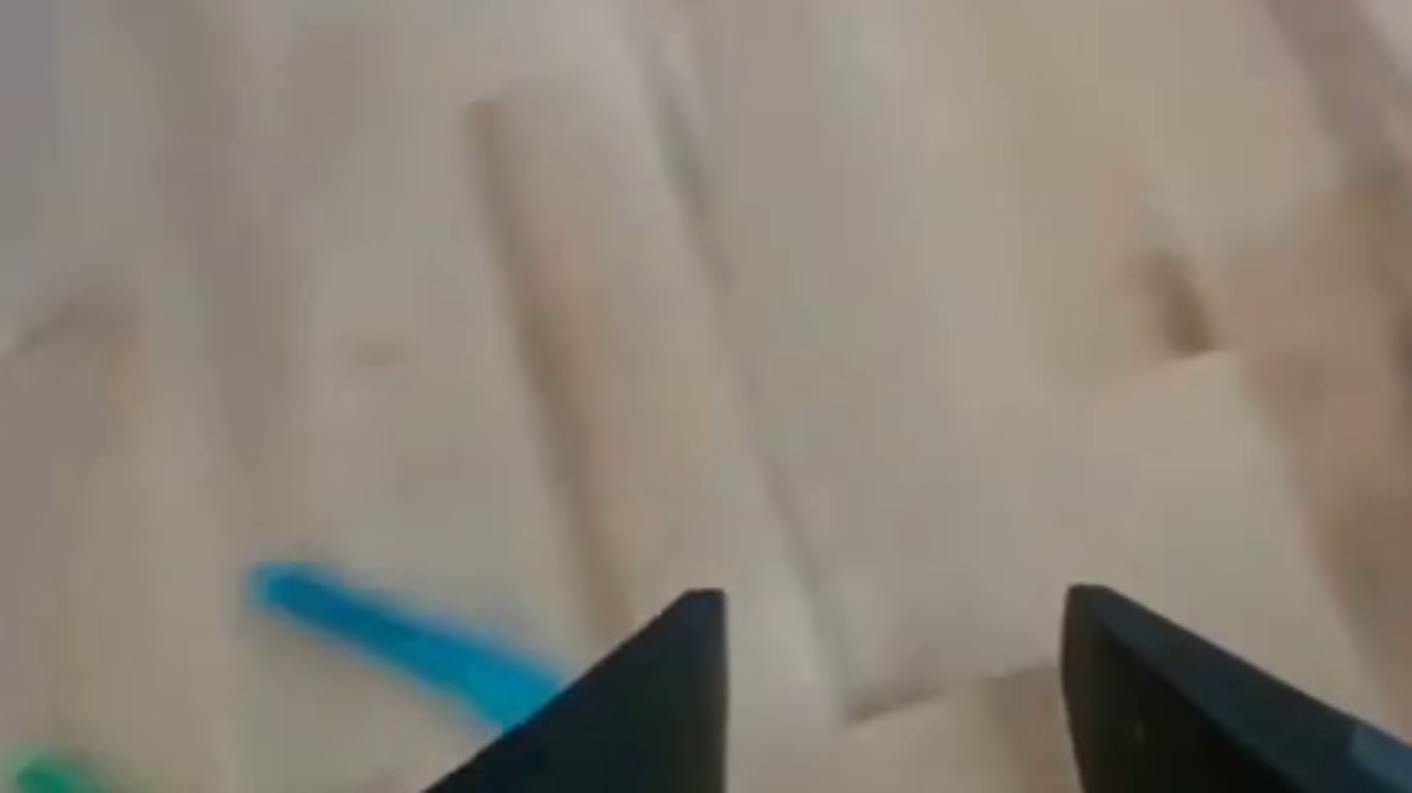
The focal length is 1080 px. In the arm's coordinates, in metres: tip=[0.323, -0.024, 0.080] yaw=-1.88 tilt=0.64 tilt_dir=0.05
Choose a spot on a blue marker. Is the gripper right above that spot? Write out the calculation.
Blue marker: at (408, 642)
Spot straight below the gripper: (1000, 678)
Gap right in the picture ≈ -0.117 m
Gap up in the picture ≈ 0.008 m
Picture right, in the arm's axes = (cos(yaw), sin(yaw)) = (cos(-1.88), sin(-1.88)) = (-0.304, -0.953)
Picture up, in the arm's axes = (-sin(yaw), cos(yaw)) = (0.953, -0.304)
Move = gap right × picture right + gap up × picture up = -0.117 × (-0.304, -0.953) + 0.008 × (0.953, -0.304) = (0.043, 0.109) m
Target = tip + move = (0.323, -0.024) + (0.043, 0.109) = (0.366, 0.085) m
Distance to move = √(0.043² + 0.109²) = 0.117 m
Lined up (within 0.02 m)? 0.117 ≥ 0.02, so no
